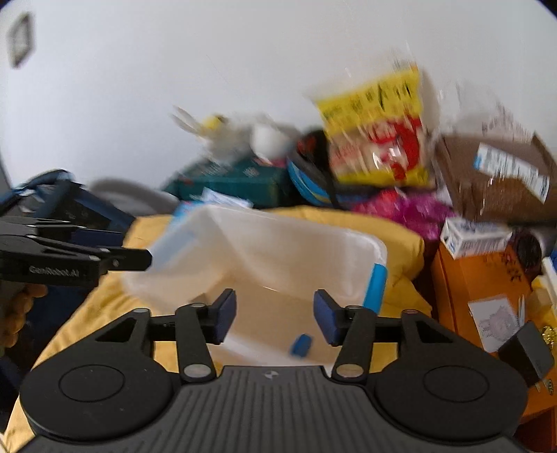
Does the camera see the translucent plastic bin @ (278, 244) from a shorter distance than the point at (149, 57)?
Yes
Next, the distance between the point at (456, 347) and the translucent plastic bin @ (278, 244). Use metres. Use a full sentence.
The point at (456, 347) and the translucent plastic bin @ (278, 244) are 0.312 meters apart.
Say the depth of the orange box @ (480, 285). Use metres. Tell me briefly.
The orange box @ (480, 285) is at a depth of 0.260 meters.
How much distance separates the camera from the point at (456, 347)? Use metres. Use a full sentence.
Judging by eye, the point at (456, 347) is 0.057 meters from the camera.
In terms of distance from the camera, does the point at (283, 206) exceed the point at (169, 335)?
Yes
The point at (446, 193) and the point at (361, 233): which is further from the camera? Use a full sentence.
Comparing how far the point at (446, 193) and the point at (361, 233) are from the camera, the farther is the point at (446, 193).
